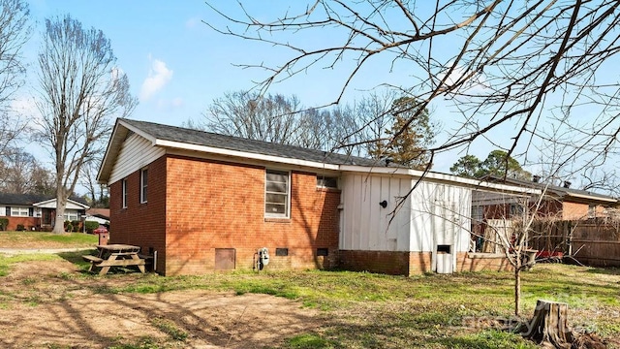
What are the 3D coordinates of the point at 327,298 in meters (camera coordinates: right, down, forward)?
(0.34, 2.32, 8.55)

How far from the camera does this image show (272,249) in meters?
13.4

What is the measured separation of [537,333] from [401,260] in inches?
295

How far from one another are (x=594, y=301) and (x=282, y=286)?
620cm

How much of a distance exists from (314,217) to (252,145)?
3.00 metres

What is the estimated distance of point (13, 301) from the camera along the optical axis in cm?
787

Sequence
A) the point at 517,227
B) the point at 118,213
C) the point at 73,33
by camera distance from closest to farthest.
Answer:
the point at 517,227 → the point at 118,213 → the point at 73,33

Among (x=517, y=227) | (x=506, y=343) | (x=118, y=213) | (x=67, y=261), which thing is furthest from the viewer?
(x=118, y=213)

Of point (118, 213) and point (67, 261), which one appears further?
point (118, 213)

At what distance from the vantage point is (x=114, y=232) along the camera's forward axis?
17516 millimetres

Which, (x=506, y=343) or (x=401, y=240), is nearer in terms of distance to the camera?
(x=506, y=343)

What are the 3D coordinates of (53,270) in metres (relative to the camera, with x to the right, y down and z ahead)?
(-6.85, 2.58, 12.15)

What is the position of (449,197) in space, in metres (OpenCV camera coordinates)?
(4.34, 0.71, 14.18)

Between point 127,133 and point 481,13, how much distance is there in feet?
49.6

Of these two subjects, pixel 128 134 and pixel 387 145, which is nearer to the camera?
pixel 387 145

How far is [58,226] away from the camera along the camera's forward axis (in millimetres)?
32375

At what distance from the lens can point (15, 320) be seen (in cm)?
643

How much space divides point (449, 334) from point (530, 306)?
2864 millimetres

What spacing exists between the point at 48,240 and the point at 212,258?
70.1 feet

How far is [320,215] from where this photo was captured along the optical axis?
47.5 feet

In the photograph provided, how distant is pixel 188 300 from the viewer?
8312 mm

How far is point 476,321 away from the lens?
252 inches

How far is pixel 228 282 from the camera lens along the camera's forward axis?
10.4 metres
